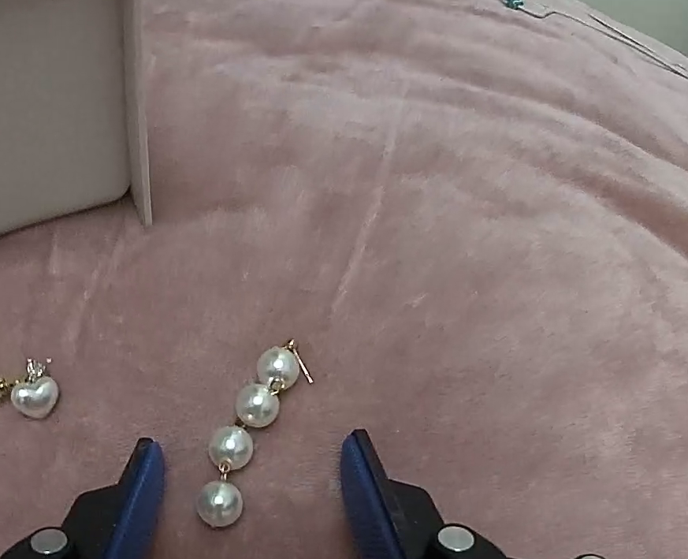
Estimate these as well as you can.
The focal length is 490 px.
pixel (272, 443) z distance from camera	11.4 cm
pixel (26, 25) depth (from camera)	9.7 cm
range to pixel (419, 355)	13.5 cm
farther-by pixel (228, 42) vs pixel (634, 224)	6.3 cm
